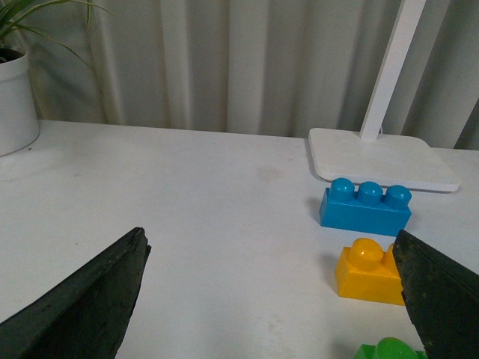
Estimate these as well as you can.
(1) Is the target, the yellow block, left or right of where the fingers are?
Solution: right
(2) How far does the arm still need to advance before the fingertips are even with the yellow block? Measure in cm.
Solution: 10.9
